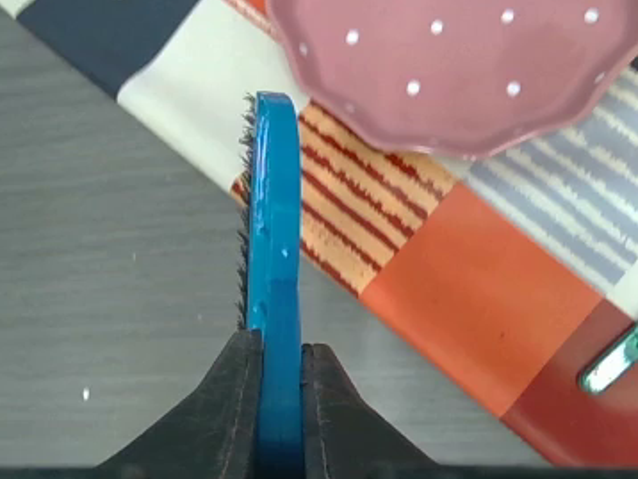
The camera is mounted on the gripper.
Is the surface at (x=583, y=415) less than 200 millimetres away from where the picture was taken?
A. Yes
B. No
B
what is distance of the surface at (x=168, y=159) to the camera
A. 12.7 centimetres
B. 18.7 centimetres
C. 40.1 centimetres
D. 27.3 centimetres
C
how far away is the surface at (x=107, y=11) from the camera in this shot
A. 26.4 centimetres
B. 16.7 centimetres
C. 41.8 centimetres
C
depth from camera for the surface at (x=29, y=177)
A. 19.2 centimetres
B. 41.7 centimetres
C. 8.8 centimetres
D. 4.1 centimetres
B
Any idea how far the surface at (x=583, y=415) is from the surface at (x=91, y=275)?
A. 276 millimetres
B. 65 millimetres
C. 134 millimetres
A
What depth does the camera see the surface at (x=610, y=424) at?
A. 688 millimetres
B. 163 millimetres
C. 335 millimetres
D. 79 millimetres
C
